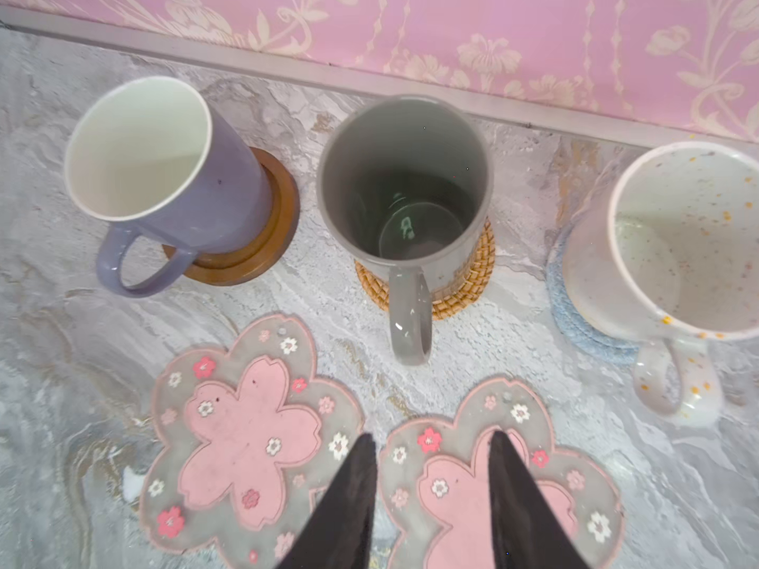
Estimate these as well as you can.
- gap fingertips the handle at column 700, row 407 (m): 0.13
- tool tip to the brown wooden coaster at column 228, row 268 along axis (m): 0.18
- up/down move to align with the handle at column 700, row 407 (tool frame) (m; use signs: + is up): -0.04
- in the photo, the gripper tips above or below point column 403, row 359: below
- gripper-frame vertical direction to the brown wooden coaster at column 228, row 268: down
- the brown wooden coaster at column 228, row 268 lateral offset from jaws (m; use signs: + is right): -0.15
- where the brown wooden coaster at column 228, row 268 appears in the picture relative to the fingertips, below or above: above
